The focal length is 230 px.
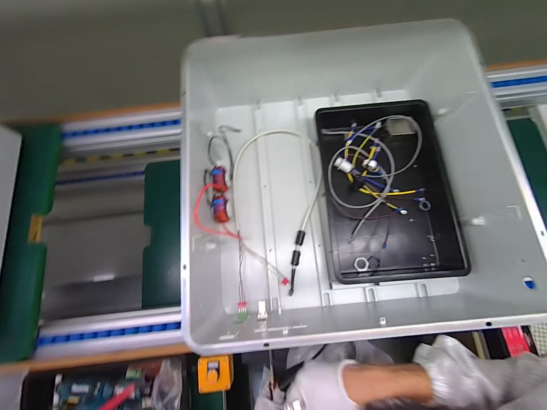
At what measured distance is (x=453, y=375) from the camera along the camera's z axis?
281 mm

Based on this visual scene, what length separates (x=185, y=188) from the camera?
429mm

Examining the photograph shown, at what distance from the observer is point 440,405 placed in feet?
0.931

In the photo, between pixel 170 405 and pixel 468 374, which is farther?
pixel 170 405

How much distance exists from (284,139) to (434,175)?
1.315ft

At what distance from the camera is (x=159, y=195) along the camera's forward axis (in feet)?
3.371

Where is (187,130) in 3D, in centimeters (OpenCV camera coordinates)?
(-16.9, -14.5, 45.6)

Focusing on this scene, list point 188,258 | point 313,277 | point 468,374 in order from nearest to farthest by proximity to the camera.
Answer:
point 468,374 < point 188,258 < point 313,277

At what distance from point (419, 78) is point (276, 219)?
537 mm

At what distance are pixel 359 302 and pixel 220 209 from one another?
402 mm

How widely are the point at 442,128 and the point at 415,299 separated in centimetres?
41.7

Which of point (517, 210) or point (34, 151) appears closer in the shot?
point (517, 210)

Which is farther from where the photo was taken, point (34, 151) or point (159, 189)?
point (159, 189)

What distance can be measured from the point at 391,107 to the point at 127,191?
1.806 meters

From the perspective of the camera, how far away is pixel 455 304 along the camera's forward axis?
579 mm

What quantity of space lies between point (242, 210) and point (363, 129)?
40.3 centimetres

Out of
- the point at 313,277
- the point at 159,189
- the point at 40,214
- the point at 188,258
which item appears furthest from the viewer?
the point at 159,189

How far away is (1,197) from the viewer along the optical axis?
0.694 m

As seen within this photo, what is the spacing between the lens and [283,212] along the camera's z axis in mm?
621

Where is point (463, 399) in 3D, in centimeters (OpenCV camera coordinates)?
(22.0, 22.6, 27.0)

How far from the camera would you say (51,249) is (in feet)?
3.953

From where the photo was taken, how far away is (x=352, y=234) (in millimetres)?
586

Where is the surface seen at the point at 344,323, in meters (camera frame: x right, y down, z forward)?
(0.169, 0.282, 0.552)
